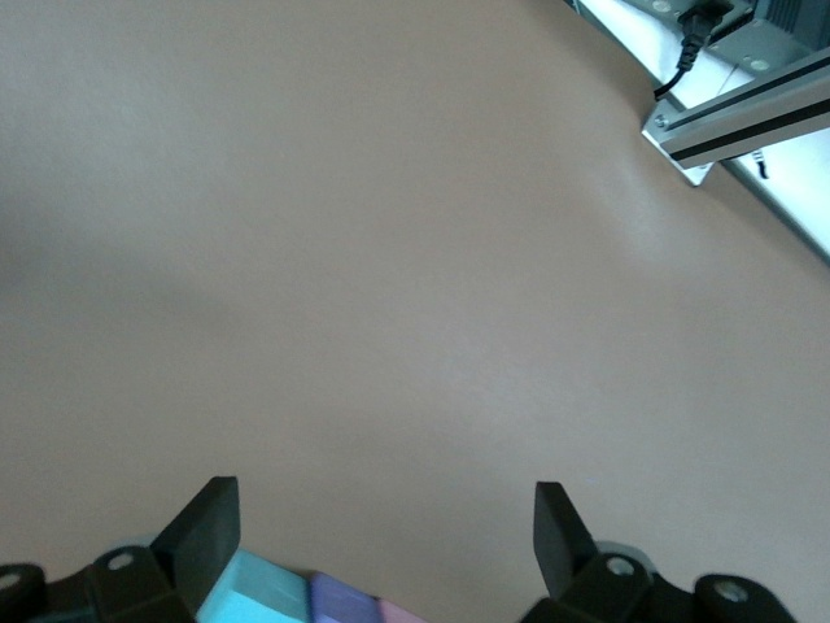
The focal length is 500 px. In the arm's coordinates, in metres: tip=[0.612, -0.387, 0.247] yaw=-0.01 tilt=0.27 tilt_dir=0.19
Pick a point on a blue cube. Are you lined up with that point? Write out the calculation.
Blue cube: at (265, 592)
Going straight down, the gripper lands at: (324, 384)
Error right in the image ≈ -0.050 m
Error up in the image ≈ -0.143 m
Image right, in the arm's axes = (cos(yaw), sin(yaw)) = (cos(-0.01), sin(-0.01)) = (1.000, -0.010)
Image up, in the arm's axes = (-sin(yaw), cos(yaw)) = (0.010, 1.000)
Move = error right × image right + error up × image up = -0.050 × (1.000, -0.010) + (-0.143) × (0.010, 1.000) = (-0.051, -0.142) m
New position = tip + move = (0.612, -0.387) + (-0.051, -0.142) = (0.561, -0.529) m
Length of the move = √((-0.051)² + (-0.142)²) = 0.151 m
Lined up (within 0.02 m)? 0.151 ≥ 0.02, so no
